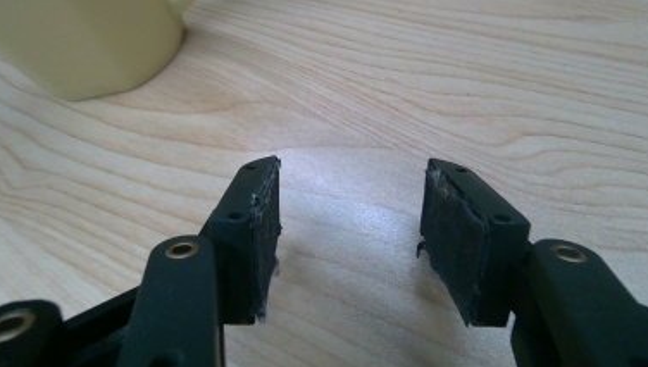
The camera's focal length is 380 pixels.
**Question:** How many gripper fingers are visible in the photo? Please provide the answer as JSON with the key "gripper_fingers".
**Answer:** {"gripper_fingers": 2}

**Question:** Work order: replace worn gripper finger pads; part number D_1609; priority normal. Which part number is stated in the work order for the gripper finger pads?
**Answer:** The part number stated in the work order is D_1609.

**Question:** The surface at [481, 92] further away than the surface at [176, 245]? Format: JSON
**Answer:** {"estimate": true}

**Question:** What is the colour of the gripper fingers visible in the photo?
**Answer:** The gripper fingers are black.

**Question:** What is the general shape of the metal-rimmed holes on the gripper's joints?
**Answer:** Round, like rings

